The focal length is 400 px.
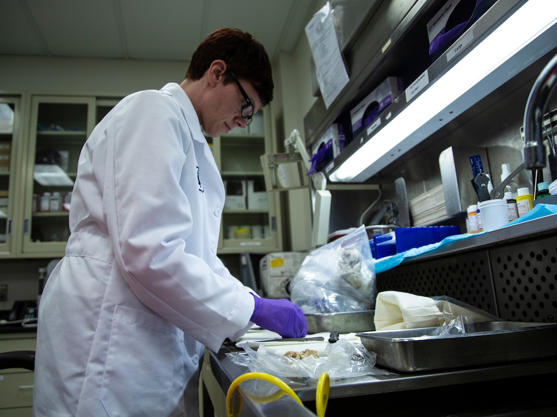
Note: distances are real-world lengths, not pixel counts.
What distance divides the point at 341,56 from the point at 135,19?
187 centimetres

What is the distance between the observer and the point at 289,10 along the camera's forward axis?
108 inches

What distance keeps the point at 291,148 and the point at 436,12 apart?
861 millimetres

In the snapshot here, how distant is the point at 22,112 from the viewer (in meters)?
2.69

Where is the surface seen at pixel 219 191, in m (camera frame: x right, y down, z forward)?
(-0.16, -0.05, 1.12)

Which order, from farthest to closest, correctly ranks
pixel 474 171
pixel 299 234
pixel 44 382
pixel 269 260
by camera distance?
pixel 299 234 → pixel 269 260 → pixel 474 171 → pixel 44 382

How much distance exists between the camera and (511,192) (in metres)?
1.03

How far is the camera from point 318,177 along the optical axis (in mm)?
1664

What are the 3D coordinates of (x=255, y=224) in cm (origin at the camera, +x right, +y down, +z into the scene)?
(-17, 12, 293)

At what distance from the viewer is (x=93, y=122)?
2.78m

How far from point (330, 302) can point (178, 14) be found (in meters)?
2.34

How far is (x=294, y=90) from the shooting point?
10.2 feet

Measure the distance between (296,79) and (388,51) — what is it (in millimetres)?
1963

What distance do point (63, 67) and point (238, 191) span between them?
5.52 feet

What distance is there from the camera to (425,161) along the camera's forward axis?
150cm

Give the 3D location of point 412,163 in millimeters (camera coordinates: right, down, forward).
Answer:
(524, -178, 1581)

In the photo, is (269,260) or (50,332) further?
(269,260)

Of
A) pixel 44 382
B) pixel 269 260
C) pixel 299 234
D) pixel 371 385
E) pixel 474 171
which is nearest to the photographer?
pixel 371 385

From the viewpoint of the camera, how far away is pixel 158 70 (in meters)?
3.21

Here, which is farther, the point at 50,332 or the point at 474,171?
the point at 474,171

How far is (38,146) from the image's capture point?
9.03 ft

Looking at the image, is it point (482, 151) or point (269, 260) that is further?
point (269, 260)

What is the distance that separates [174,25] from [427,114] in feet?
7.34
